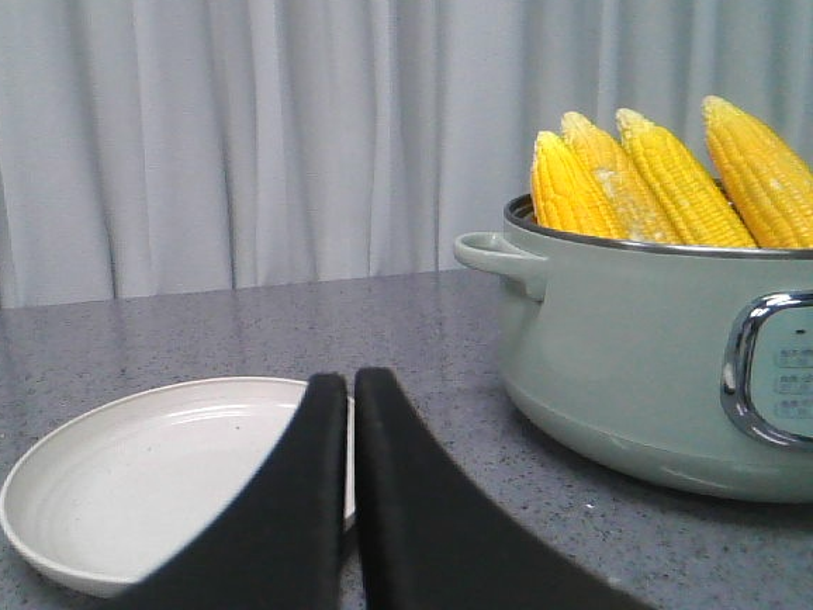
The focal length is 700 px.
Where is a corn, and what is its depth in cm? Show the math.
Pixel: (705, 219)
Endpoints: (658, 198), (702, 167)
Span in the image = √((702 - 658)² + (198 - 167)²) = 54 px
Real span ≈ 3.7 cm
Depth = focal length × real span / span in the image = 700 × 3.7 / 54 = 48.0 cm
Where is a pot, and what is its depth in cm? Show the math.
Pixel: (661, 357)
Endpoints: (615, 468), (657, 244)
Span in the image = √((657 - 615)² + (468 - 244)²) = 228 px
Real span ≈ 11.7 cm
Depth = focal length × real span / span in the image = 700 × 11.7 / 228 = 35.9 cm
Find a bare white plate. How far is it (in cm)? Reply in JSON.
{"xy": [120, 487], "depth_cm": 37.7}
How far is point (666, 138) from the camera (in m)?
0.492
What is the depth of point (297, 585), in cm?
6.2
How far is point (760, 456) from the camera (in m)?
0.314
